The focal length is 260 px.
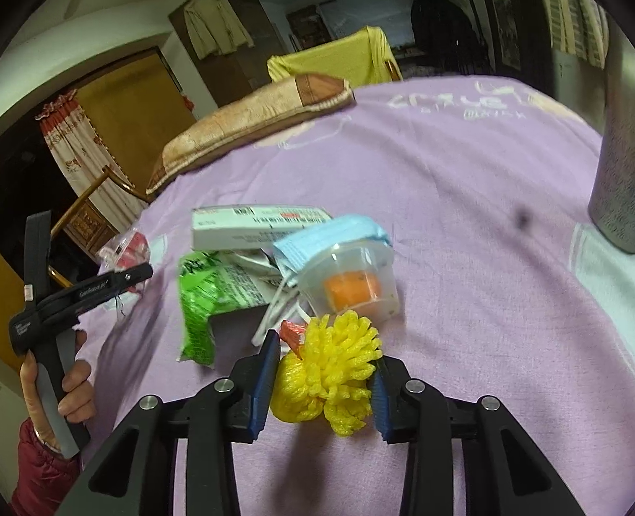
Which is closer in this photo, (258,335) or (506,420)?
(506,420)

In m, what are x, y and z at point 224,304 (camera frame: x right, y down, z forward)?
(-0.052, 0.025, 0.135)

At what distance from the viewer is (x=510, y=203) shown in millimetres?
155

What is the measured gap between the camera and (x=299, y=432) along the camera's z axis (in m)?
0.113

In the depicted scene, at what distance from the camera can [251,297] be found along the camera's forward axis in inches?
5.77

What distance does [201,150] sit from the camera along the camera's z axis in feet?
1.789

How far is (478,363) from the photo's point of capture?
4.03 inches

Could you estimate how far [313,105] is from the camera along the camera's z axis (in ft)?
1.579

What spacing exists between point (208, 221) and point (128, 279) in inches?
5.35

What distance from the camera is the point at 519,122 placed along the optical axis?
24.1 cm

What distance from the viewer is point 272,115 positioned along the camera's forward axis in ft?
1.646

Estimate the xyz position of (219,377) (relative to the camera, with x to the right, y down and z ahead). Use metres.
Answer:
(-0.067, 0.080, 0.153)

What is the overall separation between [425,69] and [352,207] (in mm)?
3009

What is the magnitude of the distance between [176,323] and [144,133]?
2.206 m

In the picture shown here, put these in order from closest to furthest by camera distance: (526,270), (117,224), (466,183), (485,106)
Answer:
(526,270) < (466,183) < (485,106) < (117,224)

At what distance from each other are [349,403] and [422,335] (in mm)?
61

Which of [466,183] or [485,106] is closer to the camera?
[466,183]

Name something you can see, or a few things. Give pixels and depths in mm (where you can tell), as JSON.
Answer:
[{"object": "smooth transparent plastic cup", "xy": [353, 280]}, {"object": "brushed-metal flask", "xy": [621, 153]}, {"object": "shiny green foil-like packet", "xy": [202, 292], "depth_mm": 138}]
